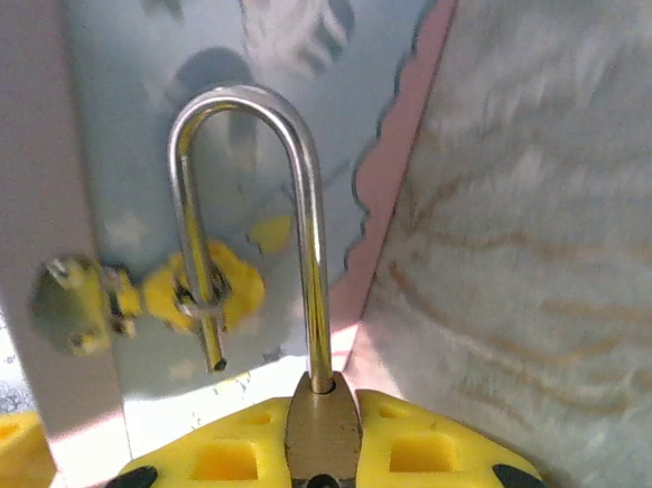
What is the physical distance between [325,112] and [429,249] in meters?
0.03

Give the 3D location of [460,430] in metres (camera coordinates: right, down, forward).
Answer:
(0.023, 0.031, 0.073)

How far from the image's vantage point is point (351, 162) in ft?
0.27

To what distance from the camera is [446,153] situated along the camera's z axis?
0.264 ft

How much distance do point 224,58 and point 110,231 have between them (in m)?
0.03

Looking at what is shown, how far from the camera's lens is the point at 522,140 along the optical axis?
0.07 meters

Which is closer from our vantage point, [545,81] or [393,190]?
[545,81]

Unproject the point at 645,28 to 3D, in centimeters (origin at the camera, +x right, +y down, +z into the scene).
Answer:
(3.6, -2.4, 5.0)

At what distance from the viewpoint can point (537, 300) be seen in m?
0.07

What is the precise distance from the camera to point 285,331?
4.09 inches

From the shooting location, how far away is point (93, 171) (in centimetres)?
6.5

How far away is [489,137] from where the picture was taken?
71 millimetres

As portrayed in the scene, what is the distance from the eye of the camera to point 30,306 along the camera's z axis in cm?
7.0

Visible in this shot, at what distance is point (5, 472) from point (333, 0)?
0.14m

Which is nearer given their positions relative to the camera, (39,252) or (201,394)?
(39,252)

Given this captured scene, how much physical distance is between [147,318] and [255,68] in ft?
0.16

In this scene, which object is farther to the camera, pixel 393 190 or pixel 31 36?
pixel 393 190

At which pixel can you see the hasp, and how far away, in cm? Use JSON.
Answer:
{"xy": [201, 290], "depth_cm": 7.9}
